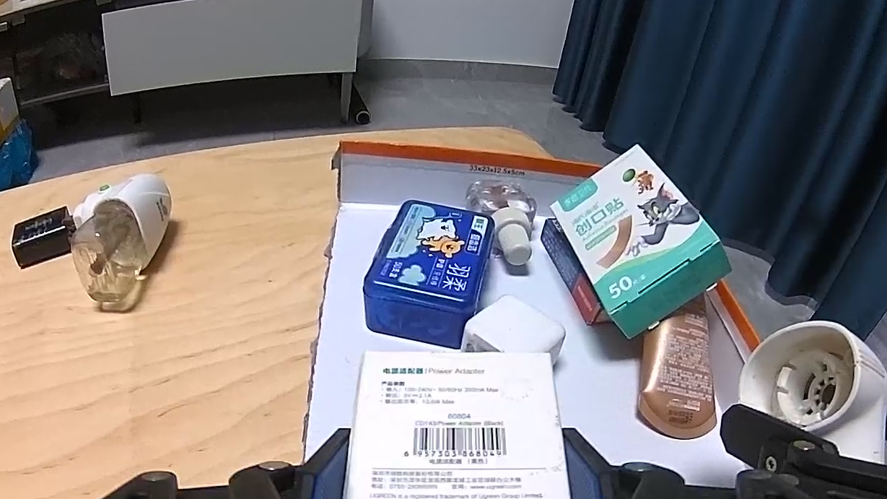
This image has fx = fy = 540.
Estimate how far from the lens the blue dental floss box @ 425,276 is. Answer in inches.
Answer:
About 10.9 inches
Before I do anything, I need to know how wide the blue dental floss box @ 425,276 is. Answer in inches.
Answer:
About 2.3 inches
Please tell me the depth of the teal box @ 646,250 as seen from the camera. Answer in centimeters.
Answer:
About 26.9 centimeters
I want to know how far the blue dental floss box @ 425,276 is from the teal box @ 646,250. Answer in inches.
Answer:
About 4.6 inches
